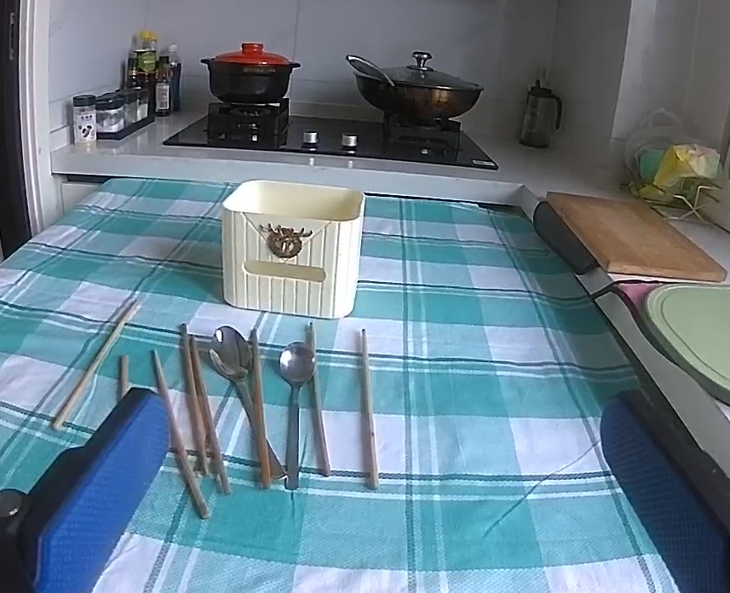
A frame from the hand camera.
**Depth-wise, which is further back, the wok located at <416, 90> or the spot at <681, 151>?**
The wok located at <416, 90>

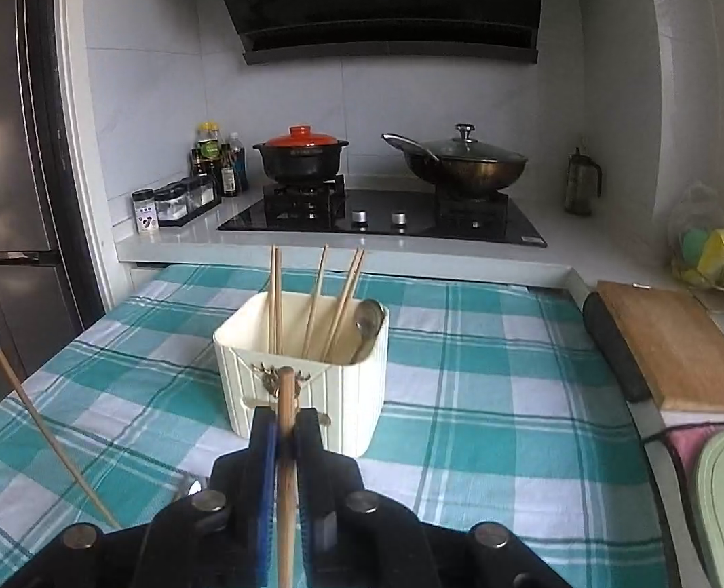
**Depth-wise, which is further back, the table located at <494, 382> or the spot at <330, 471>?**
The table located at <494, 382>

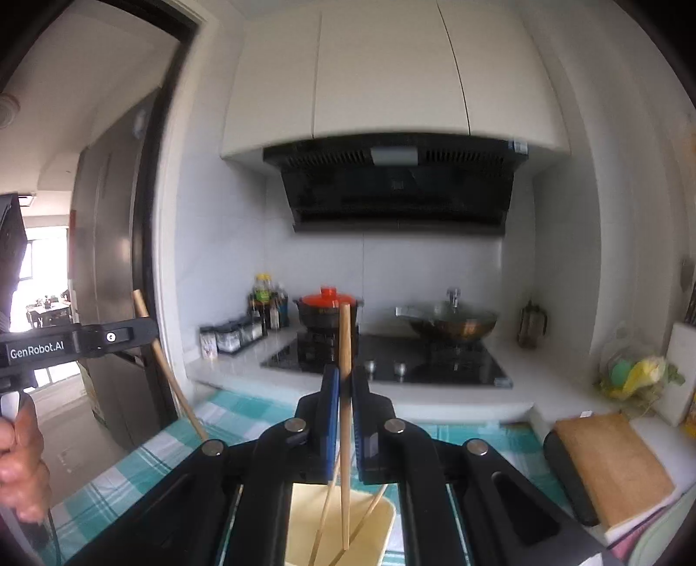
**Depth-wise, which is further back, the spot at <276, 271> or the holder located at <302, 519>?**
The spot at <276, 271>

